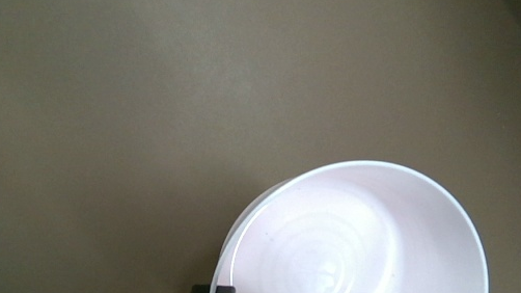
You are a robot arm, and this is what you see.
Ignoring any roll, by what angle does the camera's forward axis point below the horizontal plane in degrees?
around 81 deg
